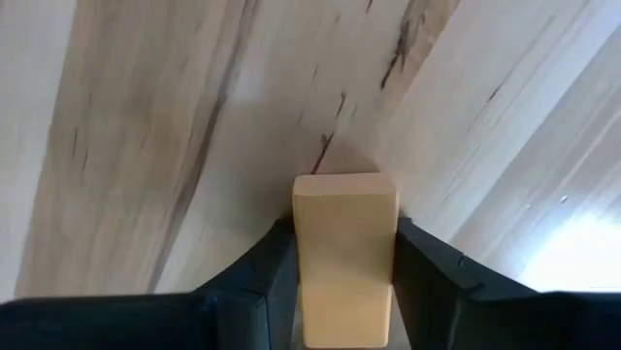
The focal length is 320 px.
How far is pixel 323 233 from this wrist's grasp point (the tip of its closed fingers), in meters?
0.028

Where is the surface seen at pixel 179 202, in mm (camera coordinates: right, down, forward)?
(-40, 8, 91)

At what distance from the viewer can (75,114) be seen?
0.260 ft

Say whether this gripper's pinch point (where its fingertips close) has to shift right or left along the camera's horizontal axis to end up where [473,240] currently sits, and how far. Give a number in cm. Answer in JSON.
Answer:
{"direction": "right", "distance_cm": 4.1}

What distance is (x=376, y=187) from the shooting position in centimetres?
8.3

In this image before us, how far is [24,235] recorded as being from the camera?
0.302 ft

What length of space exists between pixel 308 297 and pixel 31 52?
9.3cm

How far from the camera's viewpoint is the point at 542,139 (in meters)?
0.089

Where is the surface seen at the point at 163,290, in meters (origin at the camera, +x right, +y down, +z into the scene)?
(-0.050, 0.037, 0.103)

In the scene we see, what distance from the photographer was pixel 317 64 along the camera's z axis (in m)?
0.078

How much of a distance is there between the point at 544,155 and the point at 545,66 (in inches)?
1.00

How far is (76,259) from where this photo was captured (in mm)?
96

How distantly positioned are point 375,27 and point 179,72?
4.9 cm

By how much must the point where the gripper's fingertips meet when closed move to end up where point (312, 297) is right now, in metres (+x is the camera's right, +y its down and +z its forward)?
(-0.012, 0.017, -0.017)

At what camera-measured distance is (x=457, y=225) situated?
99 millimetres

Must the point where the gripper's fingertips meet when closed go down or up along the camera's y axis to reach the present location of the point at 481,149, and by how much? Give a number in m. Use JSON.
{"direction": "up", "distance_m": 0.026}

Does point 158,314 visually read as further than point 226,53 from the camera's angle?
No

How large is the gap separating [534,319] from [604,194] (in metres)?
0.085

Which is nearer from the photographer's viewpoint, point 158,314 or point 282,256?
point 158,314

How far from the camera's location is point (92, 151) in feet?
0.273

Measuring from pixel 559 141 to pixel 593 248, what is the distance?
4.5 centimetres

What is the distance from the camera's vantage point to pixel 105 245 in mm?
95

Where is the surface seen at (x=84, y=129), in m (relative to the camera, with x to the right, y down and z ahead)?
(-0.060, -0.012, 0.081)

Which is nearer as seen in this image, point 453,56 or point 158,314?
point 158,314

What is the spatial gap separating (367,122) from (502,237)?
2.40 inches

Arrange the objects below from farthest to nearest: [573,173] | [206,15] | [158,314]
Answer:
[573,173] > [206,15] > [158,314]

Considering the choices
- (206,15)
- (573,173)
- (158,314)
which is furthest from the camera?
(573,173)
